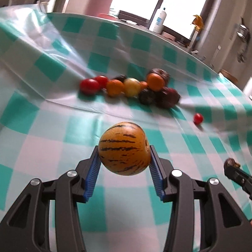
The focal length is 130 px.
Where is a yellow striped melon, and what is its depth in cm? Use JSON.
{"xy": [123, 147], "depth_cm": 9.2}
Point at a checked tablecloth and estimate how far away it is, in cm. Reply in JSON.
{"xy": [46, 126], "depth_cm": 16.7}
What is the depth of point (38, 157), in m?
0.128
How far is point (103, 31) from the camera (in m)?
0.317
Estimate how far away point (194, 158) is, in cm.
21.9
